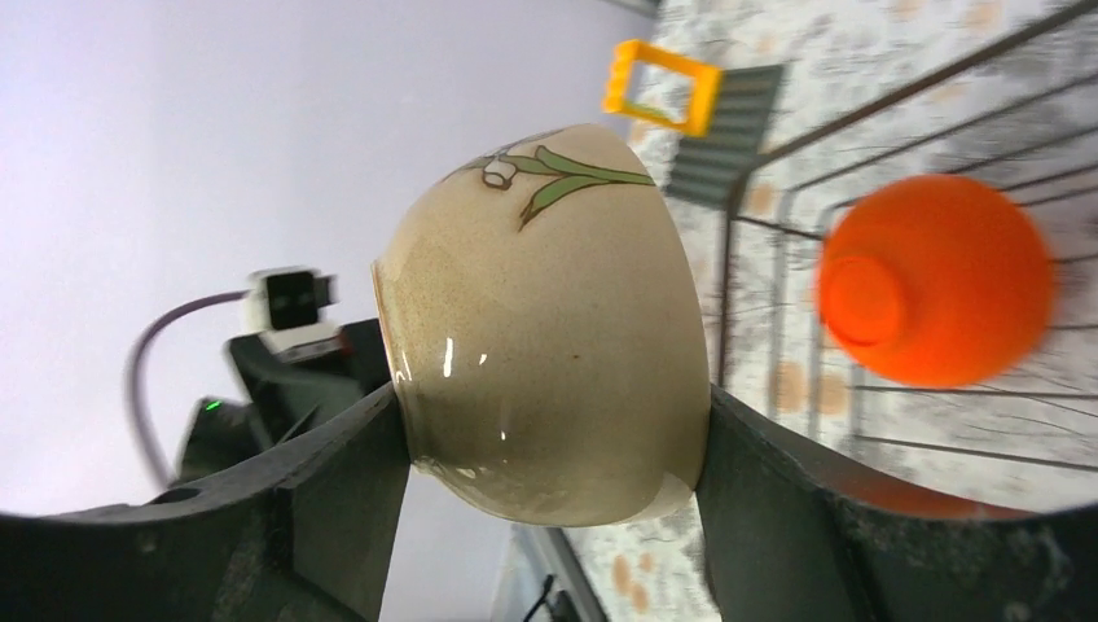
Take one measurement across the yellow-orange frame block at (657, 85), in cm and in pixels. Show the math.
Physical span ≈ 10.8 cm
Edges: (609, 72), (714, 102)
Apparent span = sqrt((714 - 609)^2 + (102 - 72)^2) = 109 px
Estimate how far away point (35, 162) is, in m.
0.574
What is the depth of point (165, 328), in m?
0.661
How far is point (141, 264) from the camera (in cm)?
63.4
